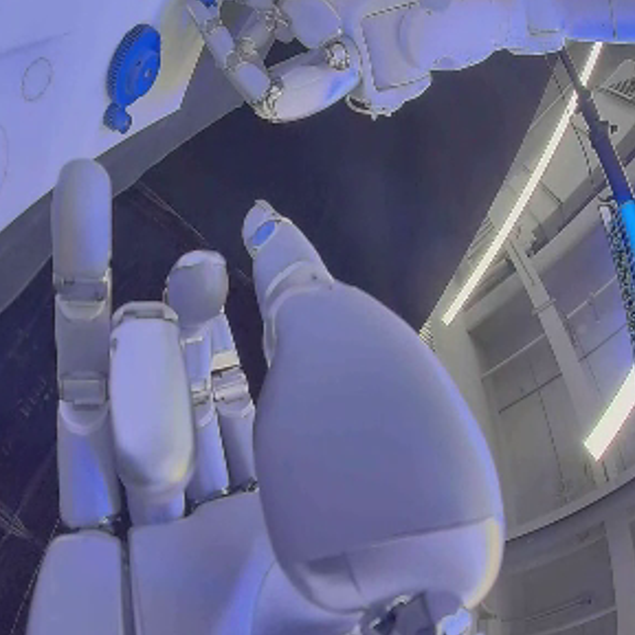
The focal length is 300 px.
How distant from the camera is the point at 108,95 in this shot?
0.613ft

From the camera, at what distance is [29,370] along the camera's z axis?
480mm

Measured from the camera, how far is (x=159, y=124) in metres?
0.33

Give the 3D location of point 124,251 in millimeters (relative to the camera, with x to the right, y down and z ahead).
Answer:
(-538, -149, 707)

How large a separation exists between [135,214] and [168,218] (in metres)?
0.11

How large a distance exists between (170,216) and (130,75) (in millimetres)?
777

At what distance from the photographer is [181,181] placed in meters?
0.84

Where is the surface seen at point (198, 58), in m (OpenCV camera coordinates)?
(-0.150, -0.277, 0.313)

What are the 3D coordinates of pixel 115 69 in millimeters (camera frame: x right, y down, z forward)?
(-155, -159, 166)

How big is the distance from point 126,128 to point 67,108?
6.6 cm

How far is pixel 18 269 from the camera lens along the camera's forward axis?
0.18 meters

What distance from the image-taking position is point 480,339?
2842 mm

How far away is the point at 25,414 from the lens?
45.1cm

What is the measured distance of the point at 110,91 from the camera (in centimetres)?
17.8

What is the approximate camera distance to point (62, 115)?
5.81 inches
